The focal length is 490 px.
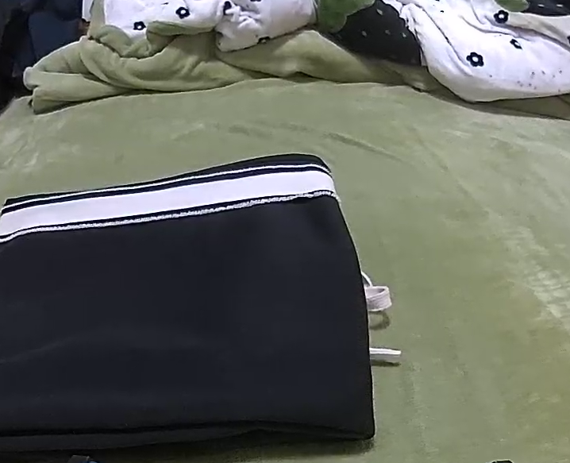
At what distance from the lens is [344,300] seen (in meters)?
0.306

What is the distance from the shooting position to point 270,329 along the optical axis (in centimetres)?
29.2

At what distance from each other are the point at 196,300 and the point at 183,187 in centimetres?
13.3

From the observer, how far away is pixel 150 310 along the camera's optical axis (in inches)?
12.37

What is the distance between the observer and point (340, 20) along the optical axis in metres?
0.772

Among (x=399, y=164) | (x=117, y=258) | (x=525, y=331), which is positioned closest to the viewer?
(x=525, y=331)

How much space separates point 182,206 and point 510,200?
33.4cm

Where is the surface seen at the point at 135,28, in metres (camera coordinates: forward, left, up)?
(0.841, 0.275, 0.393)

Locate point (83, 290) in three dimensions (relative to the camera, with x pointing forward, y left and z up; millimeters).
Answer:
(339, 149, -39)

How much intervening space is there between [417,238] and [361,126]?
0.859 ft

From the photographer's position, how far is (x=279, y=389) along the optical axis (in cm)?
25.9

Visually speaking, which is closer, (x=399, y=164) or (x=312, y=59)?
(x=399, y=164)

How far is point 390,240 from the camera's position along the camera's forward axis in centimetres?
43.1

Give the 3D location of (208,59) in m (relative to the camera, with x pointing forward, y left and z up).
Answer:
(0.837, 0.135, 0.312)

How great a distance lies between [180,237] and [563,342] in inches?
11.84

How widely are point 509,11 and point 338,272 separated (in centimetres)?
65.3

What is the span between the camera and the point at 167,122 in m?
0.712

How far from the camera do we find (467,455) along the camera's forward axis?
0.248 meters

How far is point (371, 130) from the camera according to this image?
635mm

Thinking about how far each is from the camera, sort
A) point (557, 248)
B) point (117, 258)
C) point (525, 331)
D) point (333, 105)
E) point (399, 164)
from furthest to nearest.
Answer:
point (333, 105) > point (399, 164) > point (557, 248) > point (117, 258) > point (525, 331)

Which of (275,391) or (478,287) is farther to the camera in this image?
(478,287)

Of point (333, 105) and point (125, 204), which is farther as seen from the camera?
point (333, 105)

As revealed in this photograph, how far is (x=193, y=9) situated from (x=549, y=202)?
2.076ft
